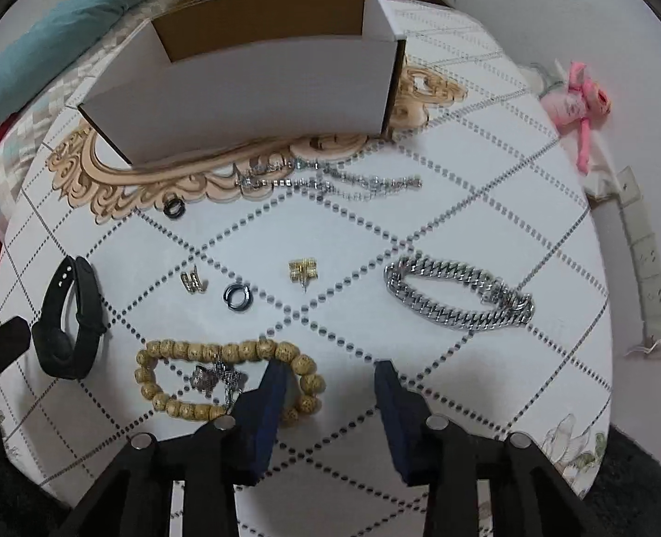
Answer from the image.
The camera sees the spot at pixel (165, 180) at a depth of 15 centimeters.
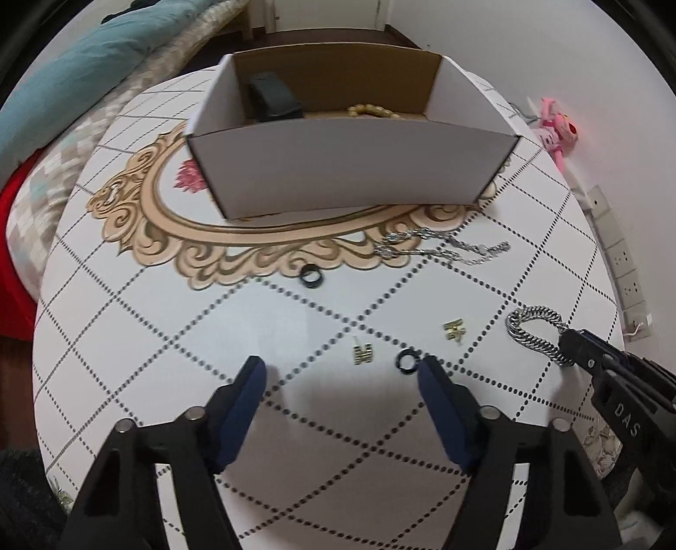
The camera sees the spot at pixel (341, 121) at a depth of 10 centimeters.
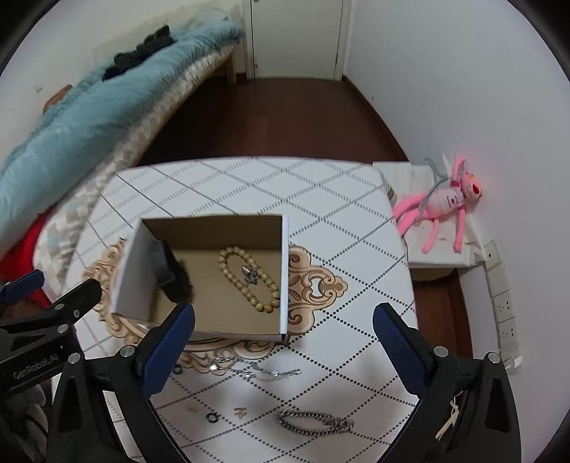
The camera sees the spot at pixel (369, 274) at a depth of 27 centimeters.
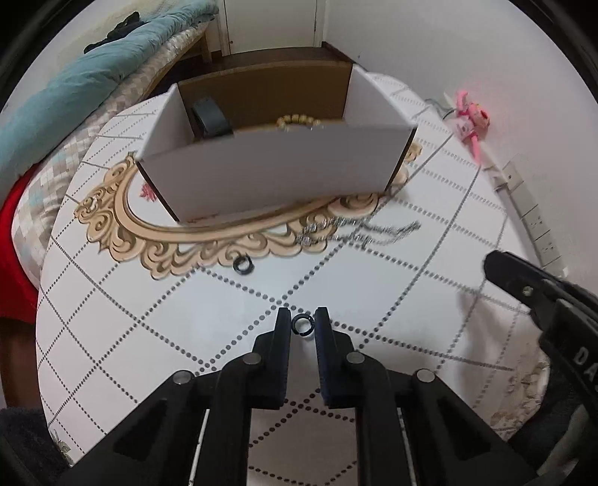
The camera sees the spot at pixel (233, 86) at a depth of 17 centimeters.
